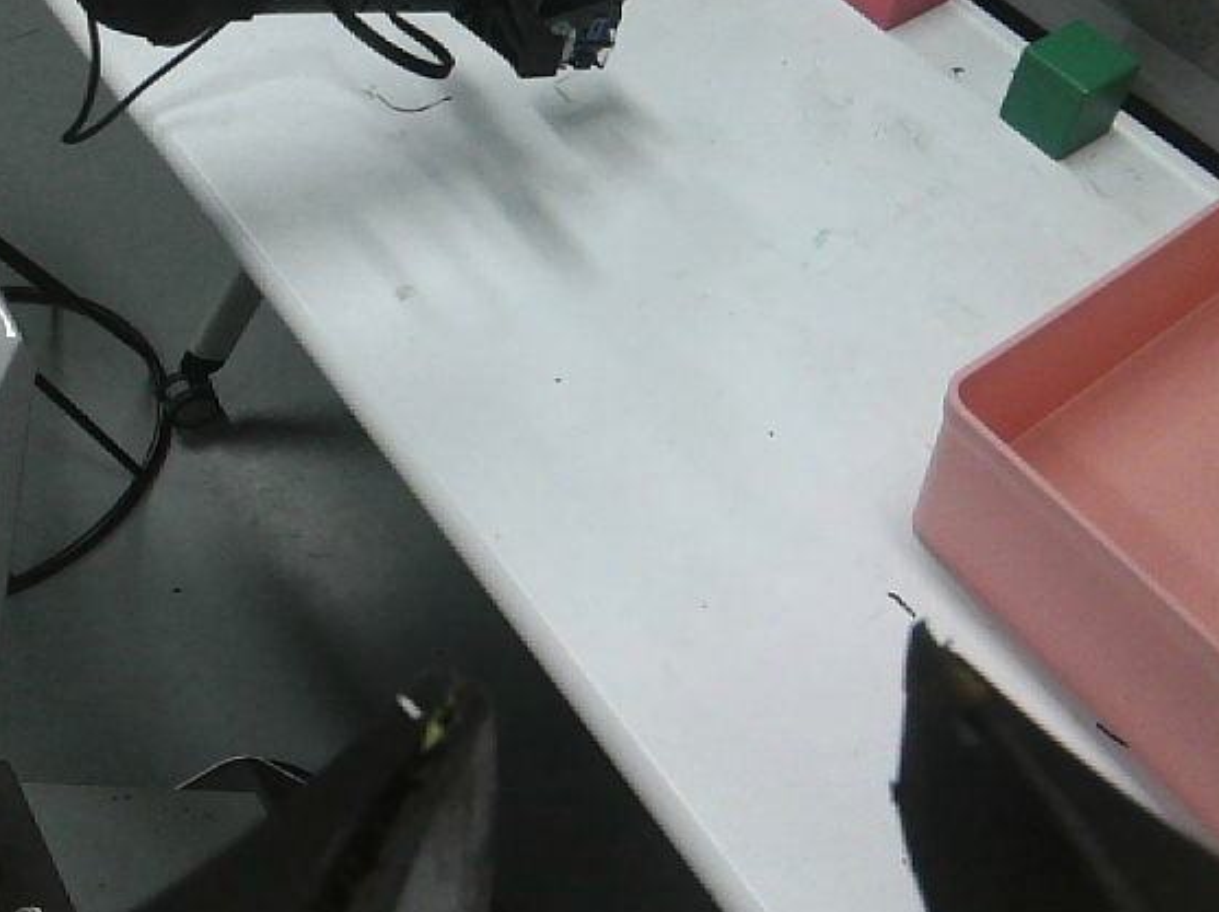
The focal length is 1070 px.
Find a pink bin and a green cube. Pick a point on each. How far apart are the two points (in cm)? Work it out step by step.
Pink bin: at (1150, 488), depth ≈ 50.1 cm
Green cube: at (1066, 90), depth ≈ 59.3 cm
Difference across the image ≈ 21.4 cm
Depth difference = 59.3 − 50.1 = 9.2 cm
Total distance = √(difference across the image² + depth difference²) = √(21.4² + 9.2²) = 23.3 cm
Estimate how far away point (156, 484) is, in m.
1.286
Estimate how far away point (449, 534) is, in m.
0.479
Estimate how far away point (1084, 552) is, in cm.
38.6
